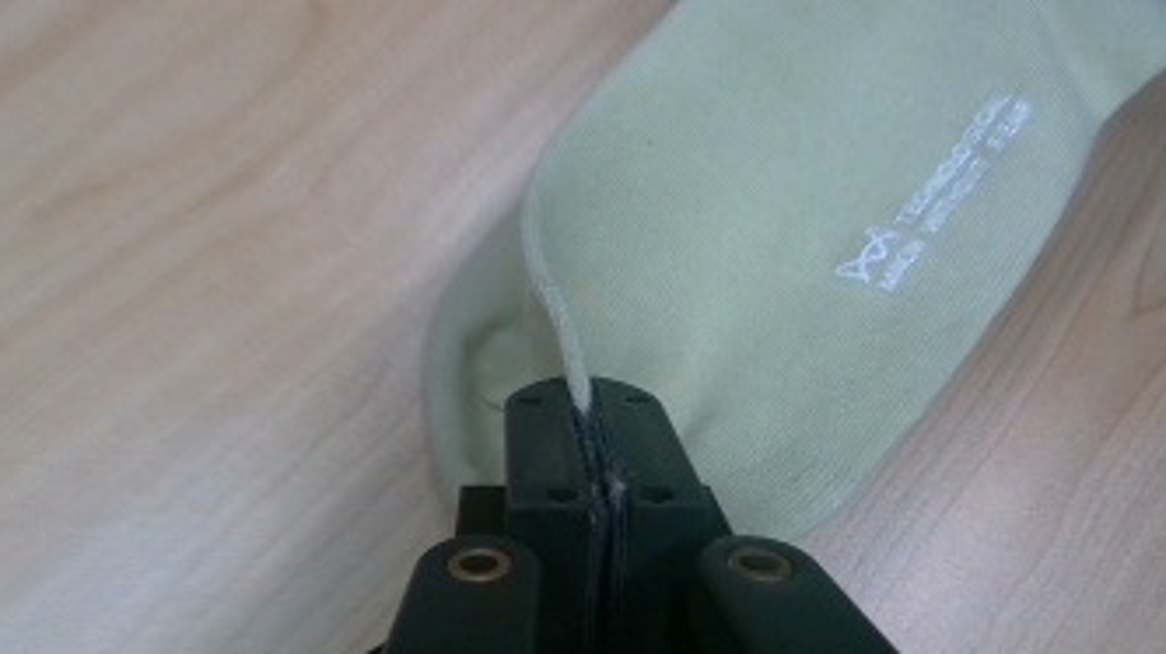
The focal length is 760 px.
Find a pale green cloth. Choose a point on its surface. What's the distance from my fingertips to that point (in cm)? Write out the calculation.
Where the fingertips would meet: at (569, 470), depth: about 11.4 cm
Pale green cloth: at (758, 253), depth: about 13.0 cm
Forward = object depth - fingertip depth = 13.0 - 11.4 = 1.6 cm
Right of the fingertips: about 3.4 cm
Down from the fingertips: about -3.6 cm
Straight-line distance = sqrt(forward^2 + right^2 + down^2) = sqrt(1.6^2 + 3.4^2 + (-3.6)^2) = 5.2 cm
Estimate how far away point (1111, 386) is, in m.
0.18
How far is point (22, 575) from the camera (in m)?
0.17
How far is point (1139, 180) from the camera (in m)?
0.20
